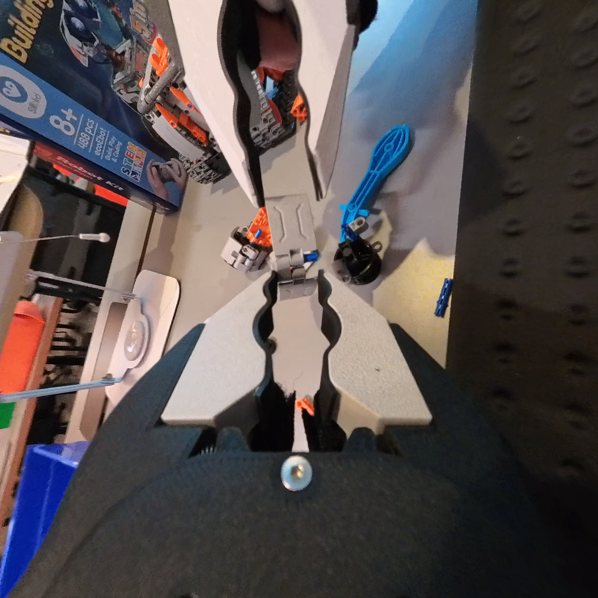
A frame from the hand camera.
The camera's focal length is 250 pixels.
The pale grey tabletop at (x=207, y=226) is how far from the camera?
35.2 cm from the camera.
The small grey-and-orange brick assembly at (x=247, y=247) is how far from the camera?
24.0 cm from the camera.
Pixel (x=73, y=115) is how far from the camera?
30.1 cm from the camera.
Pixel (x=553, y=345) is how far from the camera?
11.2 cm from the camera.
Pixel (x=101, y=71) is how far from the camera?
31.9 cm from the camera.
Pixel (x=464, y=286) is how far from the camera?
14.0 cm from the camera.
